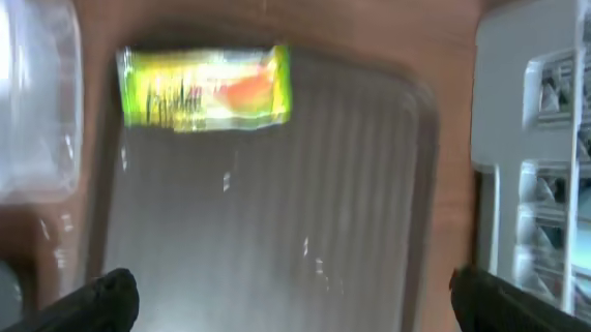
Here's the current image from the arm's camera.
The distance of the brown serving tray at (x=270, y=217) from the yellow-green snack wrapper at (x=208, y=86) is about 0.124 m.
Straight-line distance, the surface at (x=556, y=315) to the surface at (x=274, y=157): 0.250 m.
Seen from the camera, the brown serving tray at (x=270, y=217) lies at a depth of 0.298 m.
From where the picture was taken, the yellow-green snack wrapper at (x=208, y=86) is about 0.276 m away.
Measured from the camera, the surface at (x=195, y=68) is 0.271 m away.
